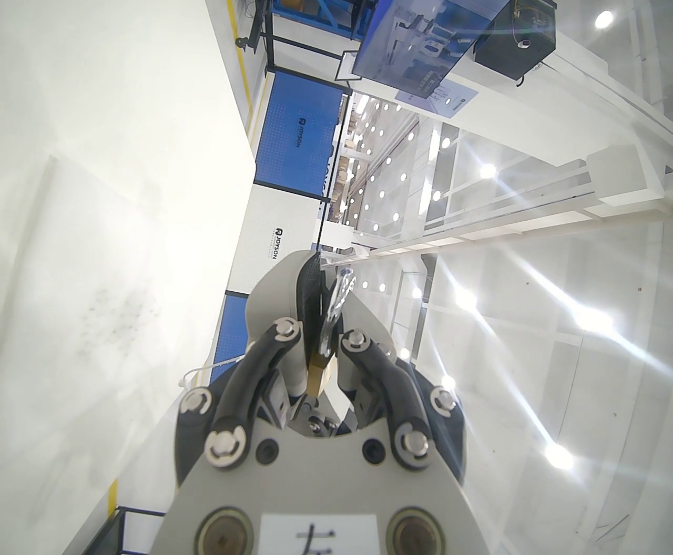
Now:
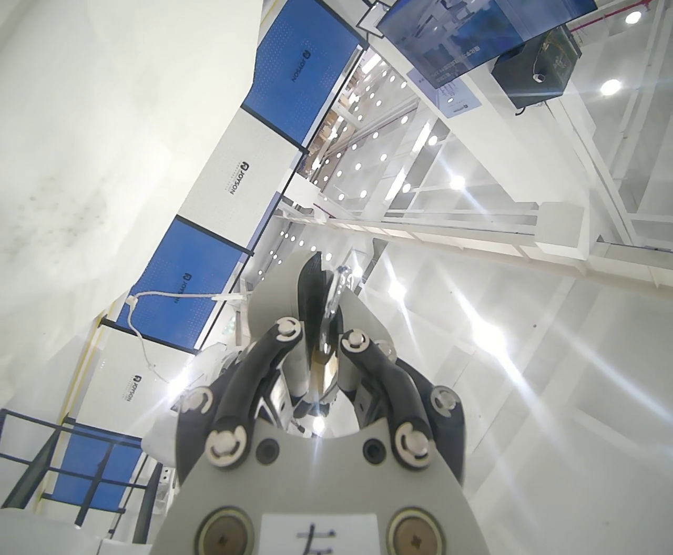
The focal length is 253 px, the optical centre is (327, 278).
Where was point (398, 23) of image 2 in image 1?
[370, 60]
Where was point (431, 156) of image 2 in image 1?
[450, 158]
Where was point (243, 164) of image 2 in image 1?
[277, 230]
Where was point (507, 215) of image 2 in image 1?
[555, 182]
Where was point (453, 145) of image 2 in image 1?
[468, 139]
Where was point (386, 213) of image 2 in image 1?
[425, 226]
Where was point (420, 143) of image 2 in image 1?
[435, 150]
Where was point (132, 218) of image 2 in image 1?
[183, 304]
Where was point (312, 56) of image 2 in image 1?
[307, 120]
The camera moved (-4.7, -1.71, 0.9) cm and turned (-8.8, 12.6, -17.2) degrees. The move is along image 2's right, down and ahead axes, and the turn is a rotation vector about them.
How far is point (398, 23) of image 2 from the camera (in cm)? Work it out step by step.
Match in image 1: (370, 60)
Lens distortion: too large to triangulate
Depth by eye ≈ 195.2 cm
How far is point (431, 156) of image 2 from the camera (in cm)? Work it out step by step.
Match in image 1: (450, 158)
Lens distortion: small
Corrected for the turn = (450, 158) rotated by (8.8, -12.6, 17.2) degrees = (428, 156)
Shift in x = 428 - 431 = -3 px, too small to triangulate
Depth by eye ≈ 795.8 cm
